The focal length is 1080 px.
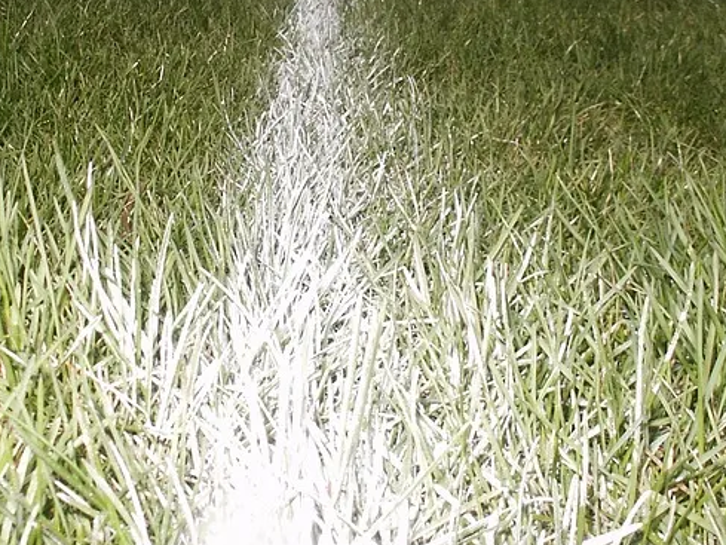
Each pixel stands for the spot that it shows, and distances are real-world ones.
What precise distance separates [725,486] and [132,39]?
2775 millimetres

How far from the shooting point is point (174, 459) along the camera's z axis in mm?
1227

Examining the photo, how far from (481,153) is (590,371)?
108 centimetres

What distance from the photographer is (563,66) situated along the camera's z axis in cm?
354

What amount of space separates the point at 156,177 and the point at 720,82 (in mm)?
1999

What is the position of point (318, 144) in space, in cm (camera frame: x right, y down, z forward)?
(-11, -31, 261)

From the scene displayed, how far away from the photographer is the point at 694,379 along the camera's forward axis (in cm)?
143

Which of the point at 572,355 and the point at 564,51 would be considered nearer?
the point at 572,355

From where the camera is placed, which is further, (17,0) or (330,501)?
(17,0)

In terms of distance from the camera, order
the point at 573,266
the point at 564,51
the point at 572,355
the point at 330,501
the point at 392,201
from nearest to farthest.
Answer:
the point at 330,501, the point at 572,355, the point at 573,266, the point at 392,201, the point at 564,51

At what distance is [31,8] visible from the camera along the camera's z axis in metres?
3.96

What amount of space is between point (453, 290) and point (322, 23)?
3412mm

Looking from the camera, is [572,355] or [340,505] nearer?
[340,505]

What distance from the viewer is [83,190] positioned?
1.90 m

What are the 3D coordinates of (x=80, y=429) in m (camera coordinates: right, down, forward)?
(-0.32, 0.18, 1.23)

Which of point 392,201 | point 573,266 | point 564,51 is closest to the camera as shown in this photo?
point 573,266

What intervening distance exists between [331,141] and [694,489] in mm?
1578

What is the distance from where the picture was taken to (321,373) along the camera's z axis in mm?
1465

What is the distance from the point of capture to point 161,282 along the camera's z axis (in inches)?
58.8

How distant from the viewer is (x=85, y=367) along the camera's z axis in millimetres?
1300

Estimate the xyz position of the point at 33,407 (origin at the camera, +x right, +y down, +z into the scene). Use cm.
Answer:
(-39, 16, 126)

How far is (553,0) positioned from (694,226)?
11.7 feet

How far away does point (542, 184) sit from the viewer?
212cm
